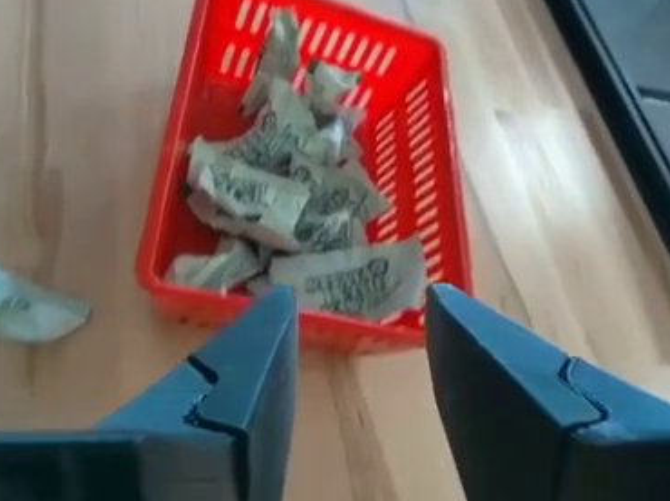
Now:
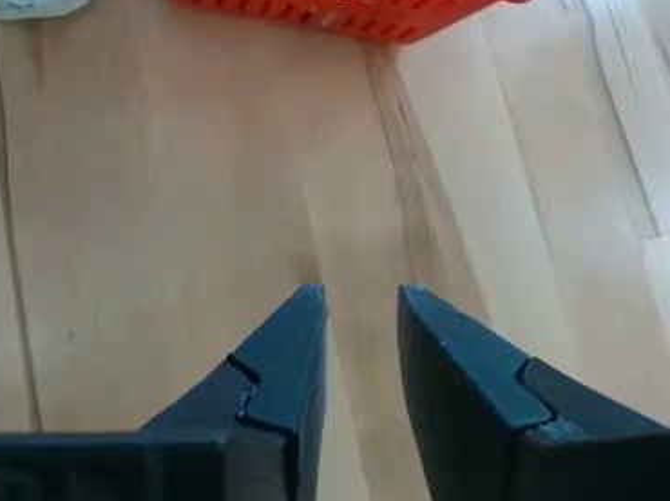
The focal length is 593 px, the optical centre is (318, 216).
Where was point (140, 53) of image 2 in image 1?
[125, 367]
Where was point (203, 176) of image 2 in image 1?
hidden
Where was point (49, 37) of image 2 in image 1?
[44, 358]
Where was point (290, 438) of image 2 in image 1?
on the gripper
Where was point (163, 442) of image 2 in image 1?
on the gripper
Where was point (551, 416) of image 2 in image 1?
on the gripper
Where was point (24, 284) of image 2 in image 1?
out of view
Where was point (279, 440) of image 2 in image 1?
on the gripper
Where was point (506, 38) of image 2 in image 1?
hidden
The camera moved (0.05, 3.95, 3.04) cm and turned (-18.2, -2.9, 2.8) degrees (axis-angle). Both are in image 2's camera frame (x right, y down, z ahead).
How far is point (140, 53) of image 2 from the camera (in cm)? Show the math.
In image 1: (125, 367)
Lens distortion: small
Corrected for the turn = (125, 367) rotated by (18.2, 2.9, -2.8) degrees = (166, 183)
Shift in y = 183 - 53 = 130 px
Pixels from centre = 183 - 216 = -33 px
Depth = (focal length * move down - pixels from centre * move ahead) / shift = (593 * 3.95 - (-33) * 3.04) / 130 = (2342.35 - (-100.32)) / 130 = 2442.67 / 130 = 18.8 cm
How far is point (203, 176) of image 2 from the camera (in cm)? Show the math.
In image 1: hidden, so can't triangulate
Depth ≈ 18.3 cm
